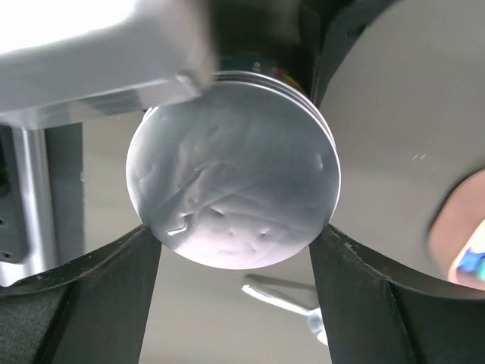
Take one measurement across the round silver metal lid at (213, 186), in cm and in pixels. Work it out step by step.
True span ≈ 8.1 cm
Endpoints: (145, 223), (327, 126)
Apparent span = sqrt((327 - 145)^2 + (223 - 126)^2) = 206 px
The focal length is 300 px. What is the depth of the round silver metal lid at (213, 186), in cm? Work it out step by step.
Depth = focal length * true span / apparent span = 300 * 8.1 / 206 = 11.8 cm
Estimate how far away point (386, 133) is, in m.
0.203
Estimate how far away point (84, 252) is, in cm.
27.8
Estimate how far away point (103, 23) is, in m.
0.032
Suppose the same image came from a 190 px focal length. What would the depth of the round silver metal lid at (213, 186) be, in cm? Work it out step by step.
Depth = focal length * true span / apparent span = 190 * 8.1 / 206 = 7.5 cm
